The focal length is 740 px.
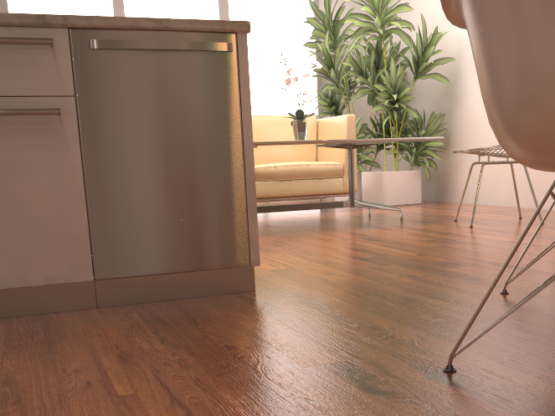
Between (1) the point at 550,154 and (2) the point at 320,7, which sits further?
(2) the point at 320,7

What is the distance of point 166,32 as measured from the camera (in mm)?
2446

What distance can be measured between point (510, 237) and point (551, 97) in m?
2.83

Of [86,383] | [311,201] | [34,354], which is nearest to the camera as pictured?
[86,383]

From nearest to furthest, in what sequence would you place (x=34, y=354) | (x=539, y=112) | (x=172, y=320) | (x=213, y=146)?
(x=539, y=112) → (x=34, y=354) → (x=172, y=320) → (x=213, y=146)

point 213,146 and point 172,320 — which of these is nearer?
point 172,320

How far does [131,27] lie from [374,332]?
123 cm

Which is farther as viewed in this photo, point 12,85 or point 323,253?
point 323,253

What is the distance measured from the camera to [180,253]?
2487 millimetres

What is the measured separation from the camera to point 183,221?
97.8 inches

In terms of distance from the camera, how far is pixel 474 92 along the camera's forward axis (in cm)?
645

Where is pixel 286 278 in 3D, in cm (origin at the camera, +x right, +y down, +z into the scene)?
(4, 27, 285)

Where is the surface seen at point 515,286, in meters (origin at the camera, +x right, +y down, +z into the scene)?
(0.80, 0.26, 2.44)

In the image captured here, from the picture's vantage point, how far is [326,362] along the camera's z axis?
1.62 meters

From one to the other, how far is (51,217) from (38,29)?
552 millimetres

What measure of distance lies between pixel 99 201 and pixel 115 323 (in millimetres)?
433

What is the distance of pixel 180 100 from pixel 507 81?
4.60 feet

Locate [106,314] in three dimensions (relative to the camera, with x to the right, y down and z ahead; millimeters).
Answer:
(-531, 332, 2317)

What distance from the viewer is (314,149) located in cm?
677

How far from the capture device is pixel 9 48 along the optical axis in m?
2.31

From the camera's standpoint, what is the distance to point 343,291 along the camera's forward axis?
250cm

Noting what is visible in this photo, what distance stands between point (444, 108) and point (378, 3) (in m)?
1.11

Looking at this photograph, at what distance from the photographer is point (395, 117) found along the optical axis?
256 inches
